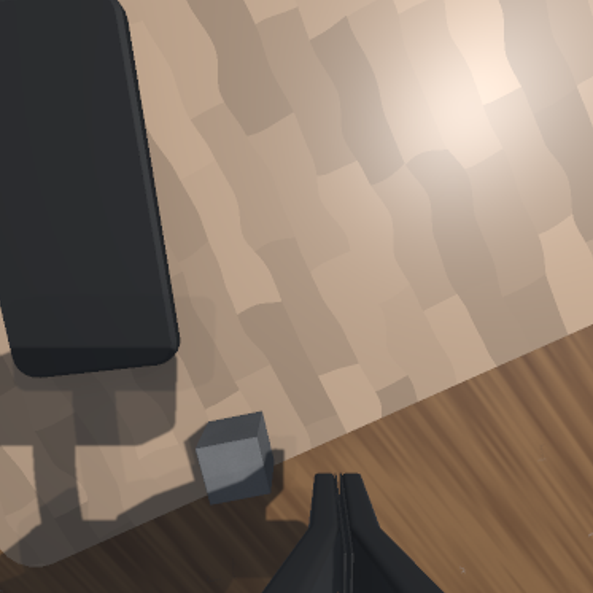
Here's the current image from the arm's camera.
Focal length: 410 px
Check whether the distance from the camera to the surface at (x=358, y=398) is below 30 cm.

Yep

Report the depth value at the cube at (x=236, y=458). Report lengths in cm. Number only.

15.7

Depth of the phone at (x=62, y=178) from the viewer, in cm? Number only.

15.8

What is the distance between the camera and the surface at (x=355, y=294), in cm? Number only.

17.2

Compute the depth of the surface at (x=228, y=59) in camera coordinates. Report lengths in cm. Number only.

15.9

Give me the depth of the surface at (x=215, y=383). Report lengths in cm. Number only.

17.9

